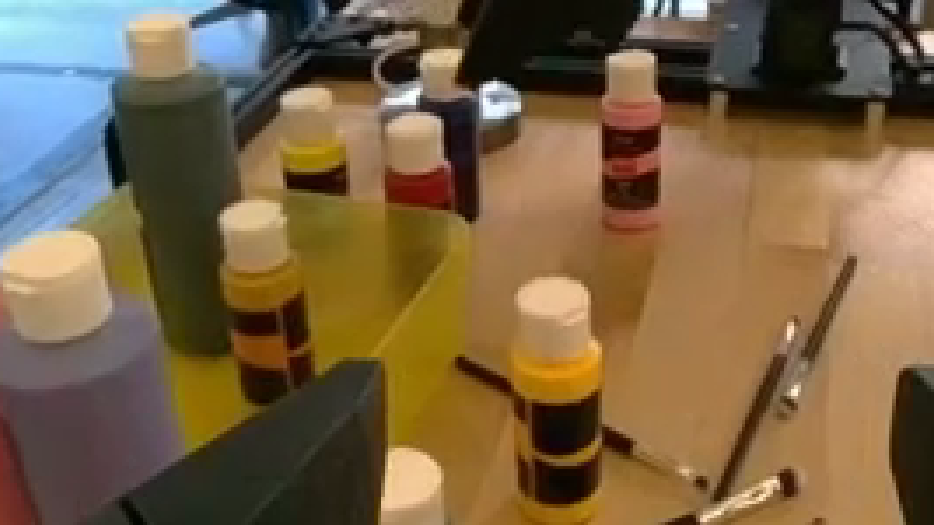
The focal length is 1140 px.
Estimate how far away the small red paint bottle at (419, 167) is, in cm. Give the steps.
True size ≈ 4.5 cm
Opposite edges: (419, 113), (419, 204)
Size in the image = 204 - 113 = 91 px
Depth = focal length * true size / size in the image = 1140 * 4.5 / 91 = 56.4 cm
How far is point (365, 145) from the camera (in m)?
0.759
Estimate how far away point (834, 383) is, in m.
0.527
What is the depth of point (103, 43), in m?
3.299
